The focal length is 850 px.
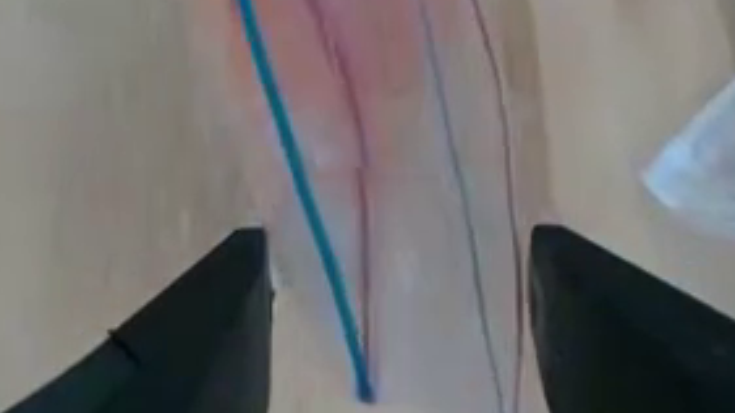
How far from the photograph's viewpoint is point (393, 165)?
30.1 cm

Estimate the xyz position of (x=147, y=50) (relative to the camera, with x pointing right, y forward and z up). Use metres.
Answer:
(-0.076, 0.286, 0.054)

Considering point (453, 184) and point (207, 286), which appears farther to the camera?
point (453, 184)

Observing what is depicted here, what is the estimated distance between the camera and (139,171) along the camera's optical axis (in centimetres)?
27.2

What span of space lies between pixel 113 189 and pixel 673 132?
0.219 metres

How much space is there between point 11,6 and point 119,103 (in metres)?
0.049

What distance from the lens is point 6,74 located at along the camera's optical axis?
0.268 m

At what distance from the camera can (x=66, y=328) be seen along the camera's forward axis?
0.250m

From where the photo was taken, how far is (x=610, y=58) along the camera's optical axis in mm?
349

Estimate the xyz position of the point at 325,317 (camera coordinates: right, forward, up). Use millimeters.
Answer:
(-14, 276, -35)

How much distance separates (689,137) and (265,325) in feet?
0.898

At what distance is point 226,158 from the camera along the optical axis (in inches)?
11.14

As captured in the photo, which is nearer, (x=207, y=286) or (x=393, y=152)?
(x=207, y=286)

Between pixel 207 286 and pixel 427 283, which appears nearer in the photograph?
pixel 207 286

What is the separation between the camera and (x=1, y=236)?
252 mm

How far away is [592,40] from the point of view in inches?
13.74

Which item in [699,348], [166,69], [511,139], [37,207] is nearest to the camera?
[699,348]

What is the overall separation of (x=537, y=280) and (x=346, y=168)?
0.639 feet

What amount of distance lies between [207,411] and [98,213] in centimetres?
20.4

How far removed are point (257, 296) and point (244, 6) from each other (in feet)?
0.755

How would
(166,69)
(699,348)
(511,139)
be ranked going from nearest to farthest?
(699,348) → (166,69) → (511,139)

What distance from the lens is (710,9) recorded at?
0.376 metres

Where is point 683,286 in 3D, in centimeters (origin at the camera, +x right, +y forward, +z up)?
(11.6, 32.2, -2.9)
